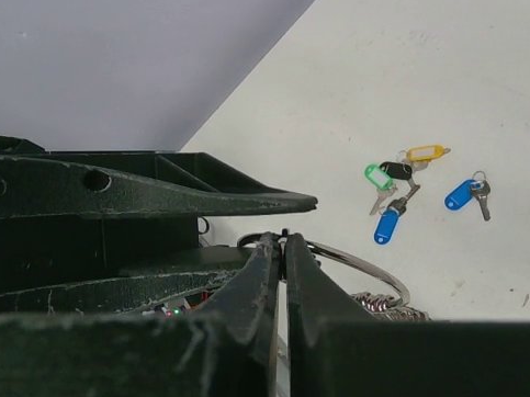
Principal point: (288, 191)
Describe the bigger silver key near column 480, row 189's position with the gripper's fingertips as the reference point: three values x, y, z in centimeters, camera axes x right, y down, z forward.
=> [23.5, -2.1, 36.8]
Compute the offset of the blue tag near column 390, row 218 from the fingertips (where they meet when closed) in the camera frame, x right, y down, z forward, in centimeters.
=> [13.5, 1.8, 40.8]
